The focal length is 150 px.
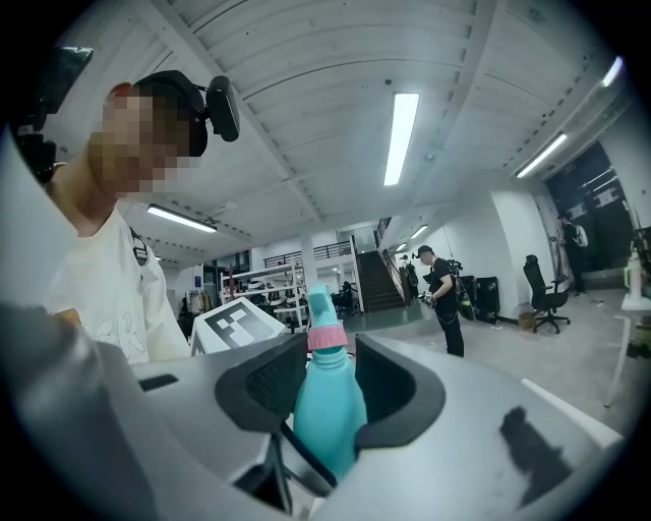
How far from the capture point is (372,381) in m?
0.081

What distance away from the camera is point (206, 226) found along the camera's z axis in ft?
7.351

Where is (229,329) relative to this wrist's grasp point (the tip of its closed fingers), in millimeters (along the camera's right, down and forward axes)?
(-80, 6, 7)

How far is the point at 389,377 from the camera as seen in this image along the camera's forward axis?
67 millimetres

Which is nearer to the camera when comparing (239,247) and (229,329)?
(229,329)

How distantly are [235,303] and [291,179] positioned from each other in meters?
2.251

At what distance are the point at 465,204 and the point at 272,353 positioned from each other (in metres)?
4.336

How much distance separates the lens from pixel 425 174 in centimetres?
216.0

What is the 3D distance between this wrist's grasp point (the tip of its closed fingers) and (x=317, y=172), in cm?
234.7

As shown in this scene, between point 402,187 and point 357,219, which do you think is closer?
point 402,187

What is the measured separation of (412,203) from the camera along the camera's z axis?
302.8 cm

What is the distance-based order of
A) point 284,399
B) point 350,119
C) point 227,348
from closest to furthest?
point 284,399
point 227,348
point 350,119

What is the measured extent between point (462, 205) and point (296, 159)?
3.717 meters

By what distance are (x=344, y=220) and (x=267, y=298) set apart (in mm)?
2563

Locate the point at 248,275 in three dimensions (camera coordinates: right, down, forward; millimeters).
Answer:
(-1892, 318, 3355)

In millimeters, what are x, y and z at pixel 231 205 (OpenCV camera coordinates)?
(-1537, -891, 2092)

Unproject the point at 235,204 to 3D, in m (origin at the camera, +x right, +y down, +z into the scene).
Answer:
(-1.462, -0.901, 2.094)

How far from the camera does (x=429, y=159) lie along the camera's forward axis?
1.823 meters

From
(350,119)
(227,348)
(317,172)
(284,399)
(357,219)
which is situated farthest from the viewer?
(357,219)

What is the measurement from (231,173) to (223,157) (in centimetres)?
29.6

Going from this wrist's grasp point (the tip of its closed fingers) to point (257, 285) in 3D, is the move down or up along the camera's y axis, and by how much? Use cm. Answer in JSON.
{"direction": "down", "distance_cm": 51.0}

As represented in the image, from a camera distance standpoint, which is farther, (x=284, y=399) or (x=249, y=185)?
(x=249, y=185)

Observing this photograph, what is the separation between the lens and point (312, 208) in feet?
9.566

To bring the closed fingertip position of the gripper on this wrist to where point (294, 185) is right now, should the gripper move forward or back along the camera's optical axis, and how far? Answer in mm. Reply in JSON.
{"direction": "forward", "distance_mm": 2038}

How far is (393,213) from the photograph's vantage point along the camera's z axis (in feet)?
10.983

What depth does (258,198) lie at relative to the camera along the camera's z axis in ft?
8.117

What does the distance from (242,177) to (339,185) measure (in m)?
1.567
